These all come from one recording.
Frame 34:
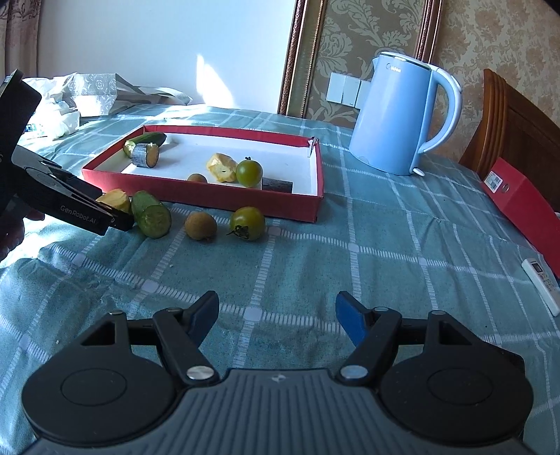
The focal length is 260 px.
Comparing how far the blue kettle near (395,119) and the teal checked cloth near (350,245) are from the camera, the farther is the blue kettle.
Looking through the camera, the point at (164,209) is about 24 cm away.
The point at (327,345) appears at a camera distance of 18 cm.
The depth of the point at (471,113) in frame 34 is 65 cm.
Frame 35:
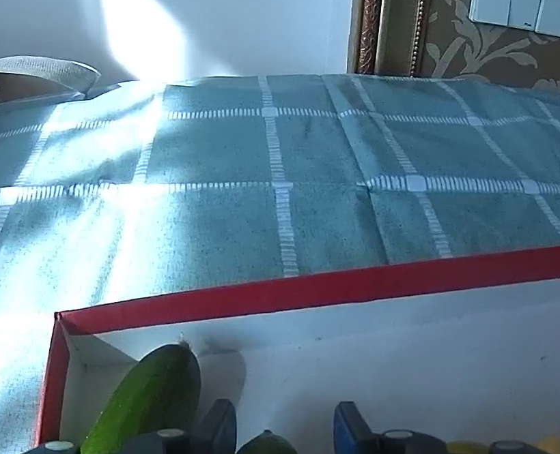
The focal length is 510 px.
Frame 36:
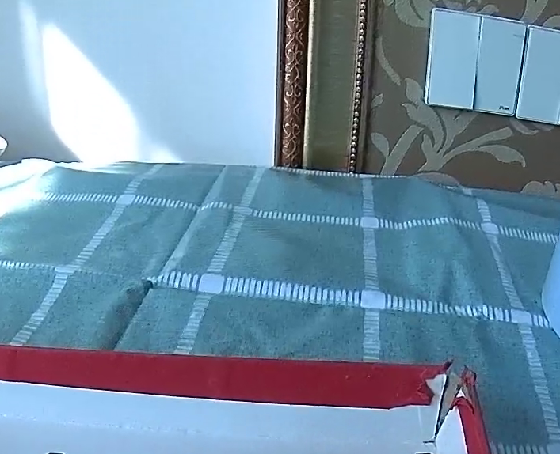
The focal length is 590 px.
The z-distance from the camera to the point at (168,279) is 34 cm.
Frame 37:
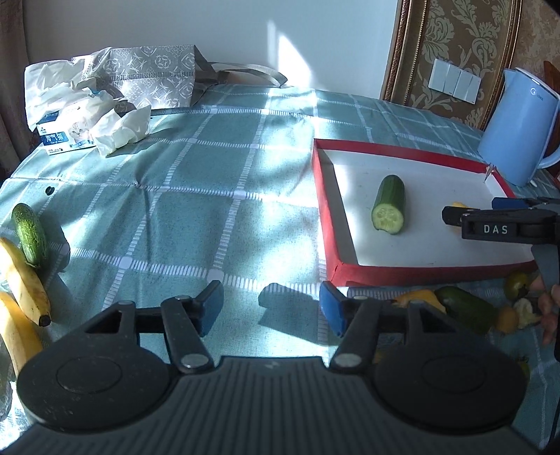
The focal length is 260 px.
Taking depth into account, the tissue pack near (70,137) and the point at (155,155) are 18 cm apart.
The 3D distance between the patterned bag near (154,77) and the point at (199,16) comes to 33 cm.
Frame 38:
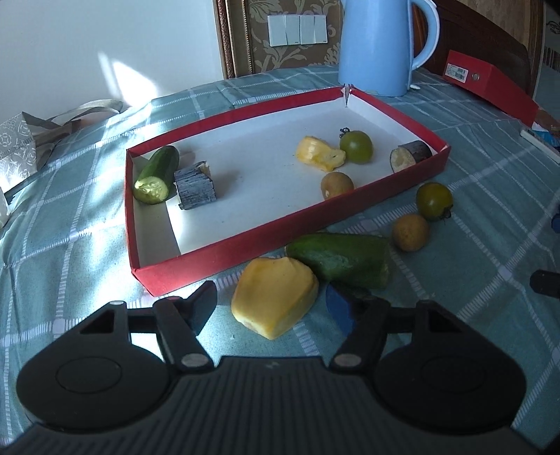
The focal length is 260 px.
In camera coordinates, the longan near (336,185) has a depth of 20 cm.
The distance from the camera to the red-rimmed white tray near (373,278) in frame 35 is 22 cm.
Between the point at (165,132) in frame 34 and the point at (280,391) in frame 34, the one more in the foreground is the point at (280,391) in frame 34.
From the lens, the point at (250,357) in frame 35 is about 21 cm away.
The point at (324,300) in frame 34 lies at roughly 22 cm from the camera.
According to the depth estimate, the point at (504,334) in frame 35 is 22 cm from the camera.
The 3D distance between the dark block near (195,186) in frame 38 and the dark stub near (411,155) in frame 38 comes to 20 cm.
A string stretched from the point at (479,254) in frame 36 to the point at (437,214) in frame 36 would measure 6 cm.
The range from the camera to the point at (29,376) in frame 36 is 22 cm.
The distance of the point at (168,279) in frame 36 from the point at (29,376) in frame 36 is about 12 cm.
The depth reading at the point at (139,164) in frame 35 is 34 cm.
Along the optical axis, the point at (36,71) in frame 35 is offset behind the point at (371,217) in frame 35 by 8 cm.
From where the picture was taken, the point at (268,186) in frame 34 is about 28 cm away.
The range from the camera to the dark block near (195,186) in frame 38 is 21 cm.
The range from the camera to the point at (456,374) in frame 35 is 21 cm.
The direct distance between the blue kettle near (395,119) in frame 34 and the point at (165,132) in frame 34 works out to 43 cm.
